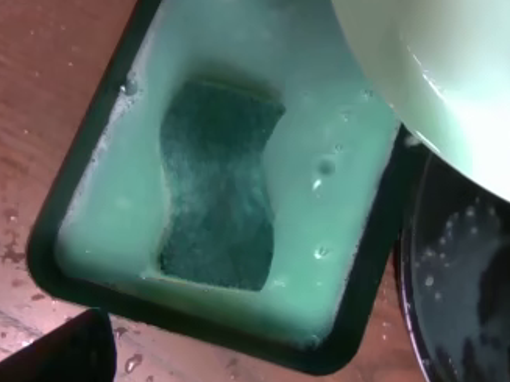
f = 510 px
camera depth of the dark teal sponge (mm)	306
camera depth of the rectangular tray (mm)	300
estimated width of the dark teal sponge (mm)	58
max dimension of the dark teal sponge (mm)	119
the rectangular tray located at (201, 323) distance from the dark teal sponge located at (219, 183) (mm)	84
